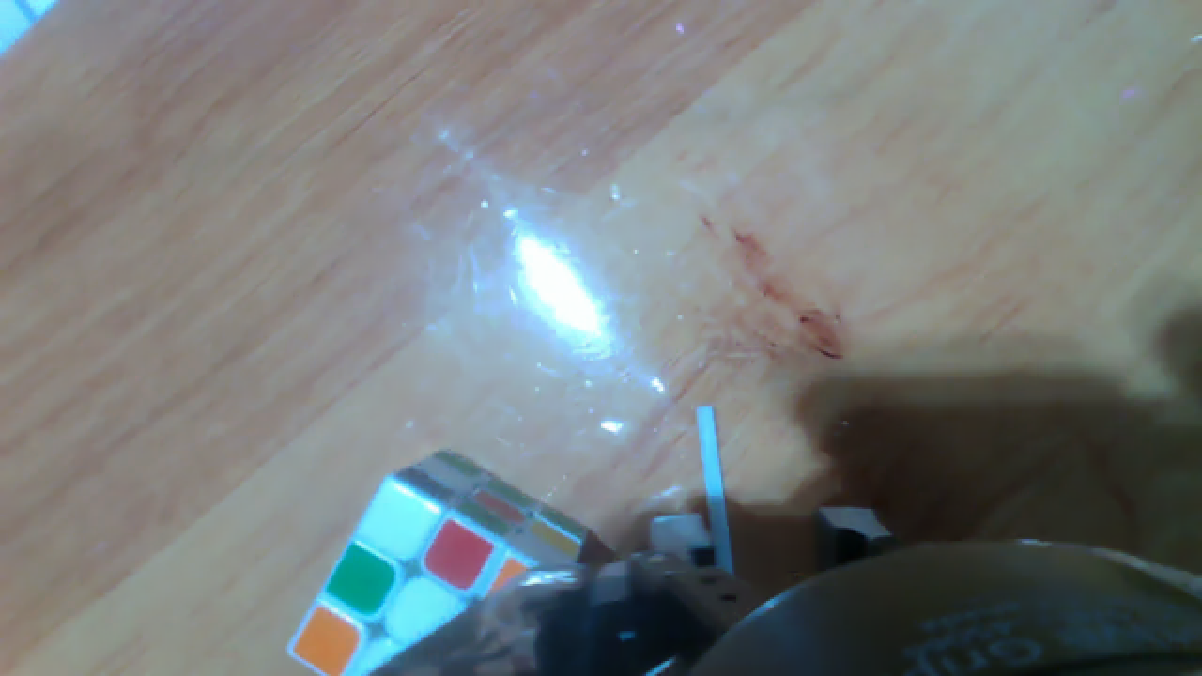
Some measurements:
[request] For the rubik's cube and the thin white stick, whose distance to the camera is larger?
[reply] The thin white stick, it's more distant.
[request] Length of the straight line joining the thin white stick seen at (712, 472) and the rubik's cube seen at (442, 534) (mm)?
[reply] Close to 104 mm.
